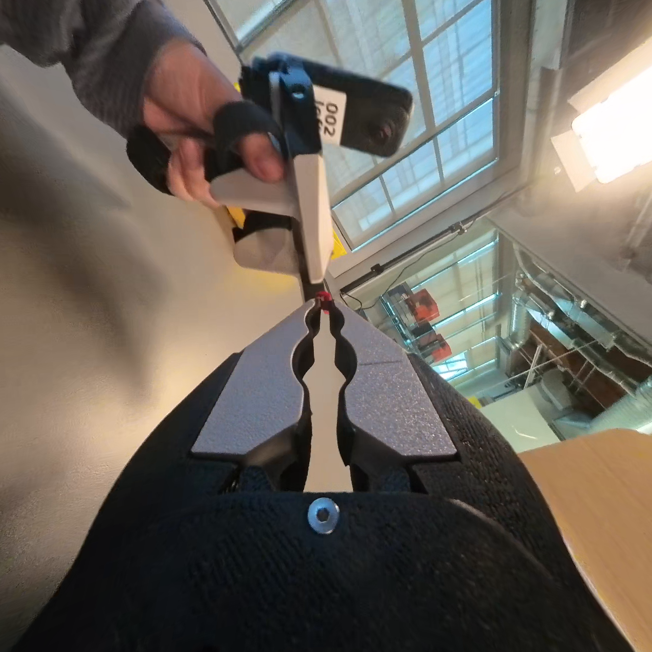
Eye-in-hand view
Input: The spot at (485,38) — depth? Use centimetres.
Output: 247.0
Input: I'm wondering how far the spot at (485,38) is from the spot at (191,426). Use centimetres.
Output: 384.6
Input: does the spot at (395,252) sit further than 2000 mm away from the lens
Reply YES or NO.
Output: YES
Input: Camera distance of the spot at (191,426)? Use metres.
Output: 0.071
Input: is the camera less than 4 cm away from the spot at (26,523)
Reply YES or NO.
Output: NO
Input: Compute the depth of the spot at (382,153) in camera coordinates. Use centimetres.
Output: 22.6
